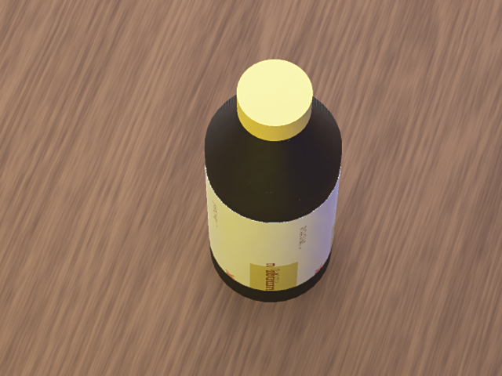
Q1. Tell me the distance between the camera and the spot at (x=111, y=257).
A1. I'd estimate 0.814 m.

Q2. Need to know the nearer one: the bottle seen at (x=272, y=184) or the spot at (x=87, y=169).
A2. Pretty sure it's the bottle seen at (x=272, y=184).

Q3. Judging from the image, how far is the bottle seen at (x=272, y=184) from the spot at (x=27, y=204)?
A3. They're about 0.172 m apart.

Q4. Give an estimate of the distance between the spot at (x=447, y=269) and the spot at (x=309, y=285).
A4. 0.067 m or so.

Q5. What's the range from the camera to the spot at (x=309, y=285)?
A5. Close to 0.801 m.

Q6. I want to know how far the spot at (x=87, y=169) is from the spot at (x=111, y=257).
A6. Looks like 0.048 m.

